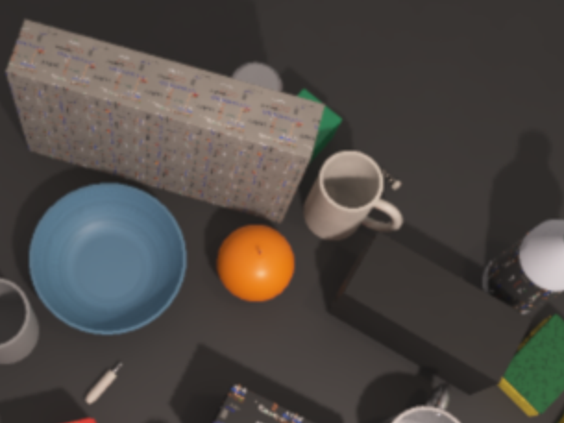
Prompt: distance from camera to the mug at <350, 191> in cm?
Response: 115 cm.

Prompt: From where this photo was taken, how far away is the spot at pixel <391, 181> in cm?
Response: 116 cm.

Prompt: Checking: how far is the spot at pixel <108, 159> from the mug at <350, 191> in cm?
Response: 28 cm.

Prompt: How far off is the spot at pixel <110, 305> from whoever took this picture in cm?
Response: 107 cm.

